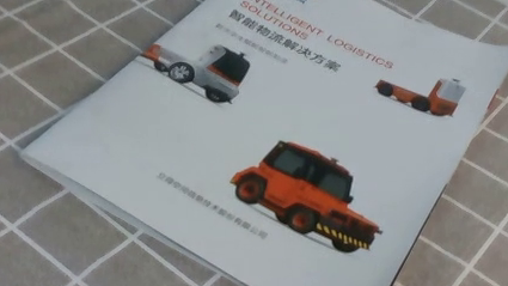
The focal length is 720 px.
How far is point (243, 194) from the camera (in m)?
0.416
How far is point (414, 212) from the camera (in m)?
0.427
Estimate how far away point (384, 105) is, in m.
0.489
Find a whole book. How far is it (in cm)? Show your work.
Pixel: (280, 134)
Edge pixels: (152, 45), (438, 200)
Apparent size = √((438 - 152)² + (200 - 45)²) = 325 px
True size ≈ 21.3 cm
Distance from the camera = focal length · true size / apparent size = 720 · 21.3 / 325 = 47.2 cm
